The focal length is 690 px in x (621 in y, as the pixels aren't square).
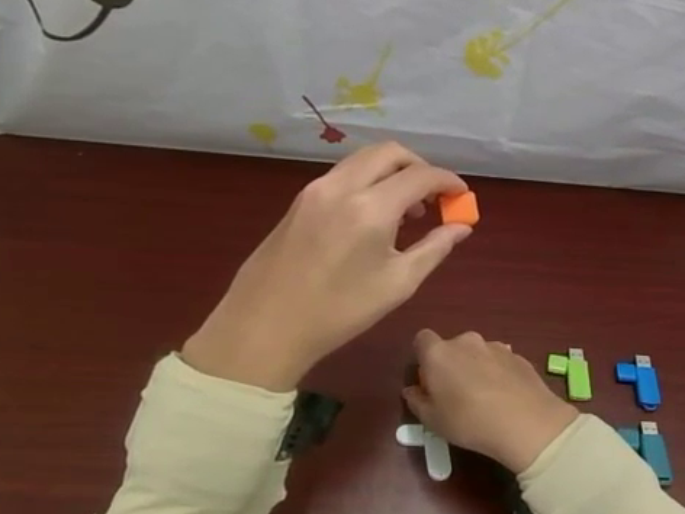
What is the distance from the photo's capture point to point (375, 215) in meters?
0.315

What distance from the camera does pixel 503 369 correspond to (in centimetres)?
42.2

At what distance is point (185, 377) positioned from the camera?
1.074ft

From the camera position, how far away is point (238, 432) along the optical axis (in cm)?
31.4

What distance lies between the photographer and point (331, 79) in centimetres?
60.9

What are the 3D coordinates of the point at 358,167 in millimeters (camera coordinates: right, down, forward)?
(9, -48, 337)

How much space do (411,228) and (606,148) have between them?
34.5 centimetres

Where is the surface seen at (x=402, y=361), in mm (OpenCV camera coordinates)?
(47, 90, 536)

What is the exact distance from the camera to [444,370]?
0.435 metres

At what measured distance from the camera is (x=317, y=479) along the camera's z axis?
0.479 meters

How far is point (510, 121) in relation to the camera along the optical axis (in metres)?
0.617

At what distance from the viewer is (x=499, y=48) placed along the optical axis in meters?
0.560

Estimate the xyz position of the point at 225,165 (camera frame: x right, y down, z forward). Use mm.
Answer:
(-112, -101, 723)
